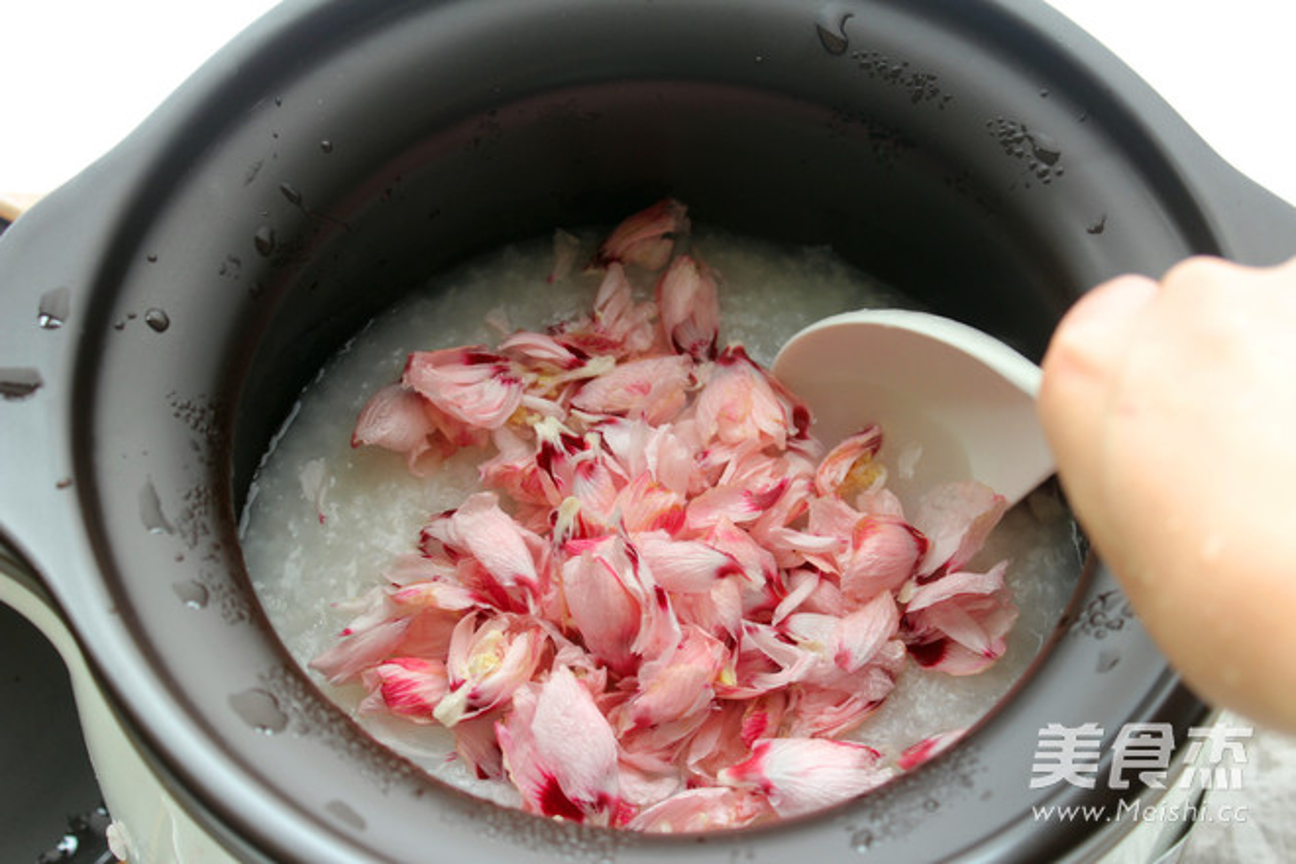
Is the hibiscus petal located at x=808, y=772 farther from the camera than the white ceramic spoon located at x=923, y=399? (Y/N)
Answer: N
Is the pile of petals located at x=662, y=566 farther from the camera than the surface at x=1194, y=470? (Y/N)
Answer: Y
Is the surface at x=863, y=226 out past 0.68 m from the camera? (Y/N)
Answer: N
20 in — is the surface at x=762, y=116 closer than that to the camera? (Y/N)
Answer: Y
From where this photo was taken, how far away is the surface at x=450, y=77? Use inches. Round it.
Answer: 15 in
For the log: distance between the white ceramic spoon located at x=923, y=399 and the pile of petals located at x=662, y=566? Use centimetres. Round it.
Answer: 7 cm
